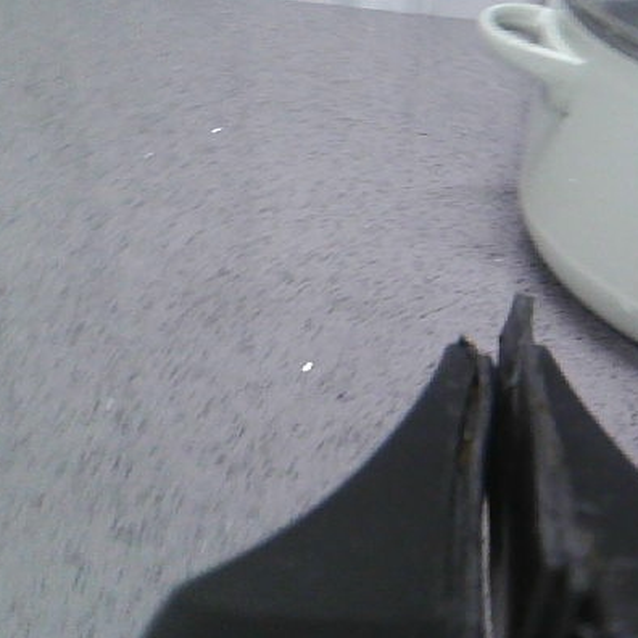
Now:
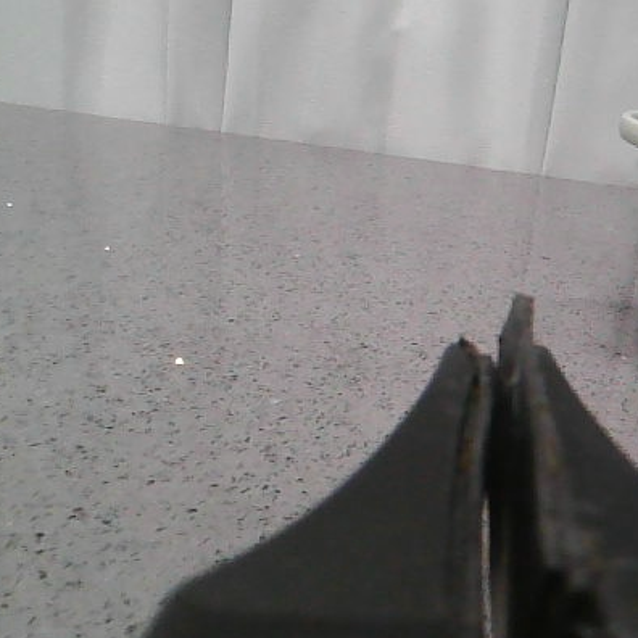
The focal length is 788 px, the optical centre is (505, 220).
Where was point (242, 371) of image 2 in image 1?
[90, 319]
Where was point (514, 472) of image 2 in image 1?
on the gripper
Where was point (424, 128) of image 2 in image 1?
out of view
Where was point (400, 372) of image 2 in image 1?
[263, 306]
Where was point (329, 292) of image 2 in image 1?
[184, 204]
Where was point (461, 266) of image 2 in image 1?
[332, 153]
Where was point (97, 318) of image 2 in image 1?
out of view
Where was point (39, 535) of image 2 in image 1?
out of view
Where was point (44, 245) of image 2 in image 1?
out of view
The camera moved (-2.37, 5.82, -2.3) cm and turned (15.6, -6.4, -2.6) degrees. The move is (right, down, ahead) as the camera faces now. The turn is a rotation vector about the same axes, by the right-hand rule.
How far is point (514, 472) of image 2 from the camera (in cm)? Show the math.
Match in image 1: it moves with the camera, so can't triangulate
Depth ≈ 10.3 cm
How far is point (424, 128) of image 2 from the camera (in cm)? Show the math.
Match in image 1: out of view, so can't triangulate
Depth ≈ 78.7 cm
